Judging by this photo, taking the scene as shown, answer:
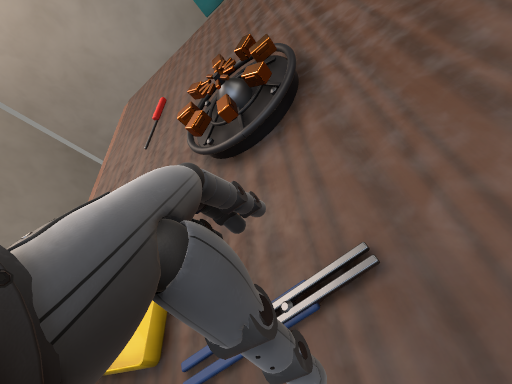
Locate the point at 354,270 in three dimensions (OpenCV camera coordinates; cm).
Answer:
(9.6, 7.6, 24.9)

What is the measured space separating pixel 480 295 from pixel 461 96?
0.211 m

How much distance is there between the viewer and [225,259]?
9.1 cm

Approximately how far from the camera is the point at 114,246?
65 millimetres

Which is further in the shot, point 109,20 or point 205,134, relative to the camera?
point 109,20

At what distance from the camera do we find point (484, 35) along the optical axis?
30.3cm

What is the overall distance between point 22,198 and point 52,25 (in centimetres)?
130.4

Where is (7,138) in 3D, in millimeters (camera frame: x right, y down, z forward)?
(-2079, -448, 2142)

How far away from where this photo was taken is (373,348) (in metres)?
0.220

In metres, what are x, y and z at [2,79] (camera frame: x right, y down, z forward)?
(-1.994, -0.885, 2.014)

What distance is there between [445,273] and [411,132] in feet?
0.532

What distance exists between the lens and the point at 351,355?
0.227m

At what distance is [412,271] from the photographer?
0.230 metres

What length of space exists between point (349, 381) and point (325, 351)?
0.029 metres

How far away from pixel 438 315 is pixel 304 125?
307 millimetres

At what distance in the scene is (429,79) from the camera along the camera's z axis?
12.55 inches

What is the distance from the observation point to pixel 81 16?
181.3 centimetres

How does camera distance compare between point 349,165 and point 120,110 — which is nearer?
point 349,165

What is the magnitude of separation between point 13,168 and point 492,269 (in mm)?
2842

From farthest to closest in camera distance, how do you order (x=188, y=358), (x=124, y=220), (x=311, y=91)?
(x=311, y=91)
(x=188, y=358)
(x=124, y=220)

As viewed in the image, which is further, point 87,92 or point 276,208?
point 87,92

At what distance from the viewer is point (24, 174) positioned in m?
2.104

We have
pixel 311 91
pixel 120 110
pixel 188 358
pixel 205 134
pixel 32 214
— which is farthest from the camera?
pixel 120 110
